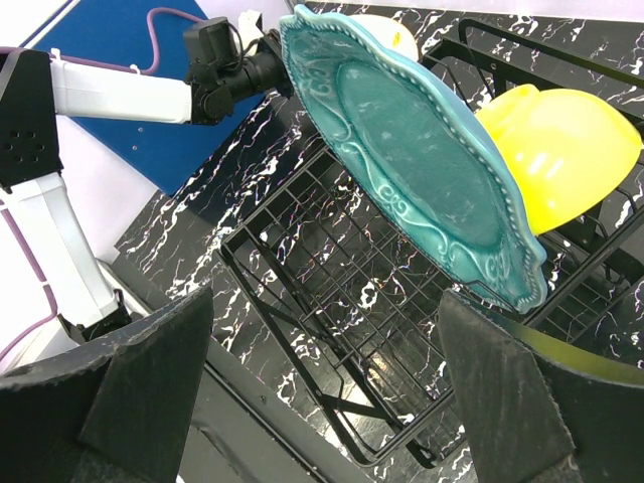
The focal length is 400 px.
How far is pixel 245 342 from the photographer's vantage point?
574 mm

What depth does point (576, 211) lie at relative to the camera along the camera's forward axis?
0.21 meters

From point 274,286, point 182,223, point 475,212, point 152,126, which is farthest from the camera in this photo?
point 182,223

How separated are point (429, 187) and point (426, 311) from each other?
0.28 m

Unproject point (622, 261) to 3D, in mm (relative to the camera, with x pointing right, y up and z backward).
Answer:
(301, -16, -396)

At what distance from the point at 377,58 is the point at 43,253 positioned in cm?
46.9

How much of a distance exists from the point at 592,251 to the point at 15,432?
50.9cm

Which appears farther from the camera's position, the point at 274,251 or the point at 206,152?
the point at 206,152

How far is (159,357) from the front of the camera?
0.10m

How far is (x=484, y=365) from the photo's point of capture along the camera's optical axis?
0.10m

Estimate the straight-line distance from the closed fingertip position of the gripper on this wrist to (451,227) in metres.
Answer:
0.14

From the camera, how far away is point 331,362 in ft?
1.67

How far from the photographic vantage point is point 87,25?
0.56 m

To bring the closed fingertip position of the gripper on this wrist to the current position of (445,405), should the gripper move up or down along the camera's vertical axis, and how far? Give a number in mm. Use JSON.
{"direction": "down", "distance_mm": 72}

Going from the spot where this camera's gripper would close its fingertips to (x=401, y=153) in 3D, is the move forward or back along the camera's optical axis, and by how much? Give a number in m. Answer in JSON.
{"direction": "forward", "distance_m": 0.088}

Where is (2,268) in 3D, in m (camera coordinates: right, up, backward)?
(-0.570, -0.039, -0.687)

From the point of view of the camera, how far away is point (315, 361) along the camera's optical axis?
51.8 centimetres

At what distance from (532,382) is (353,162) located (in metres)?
0.25

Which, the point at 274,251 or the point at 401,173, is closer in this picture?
the point at 401,173

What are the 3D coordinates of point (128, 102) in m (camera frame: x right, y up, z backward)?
(-0.239, 0.174, -0.472)

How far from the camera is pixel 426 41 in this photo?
69.5 cm

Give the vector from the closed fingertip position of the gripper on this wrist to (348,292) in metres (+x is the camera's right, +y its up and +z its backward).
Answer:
(0.033, -0.044, -0.393)

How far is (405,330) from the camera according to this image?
1.605 ft

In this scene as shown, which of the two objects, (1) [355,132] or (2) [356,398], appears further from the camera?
(2) [356,398]

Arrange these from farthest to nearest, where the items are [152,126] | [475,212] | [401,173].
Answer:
[152,126] → [401,173] → [475,212]

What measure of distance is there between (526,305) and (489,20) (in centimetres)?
64.3

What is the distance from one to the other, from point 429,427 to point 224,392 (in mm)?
282
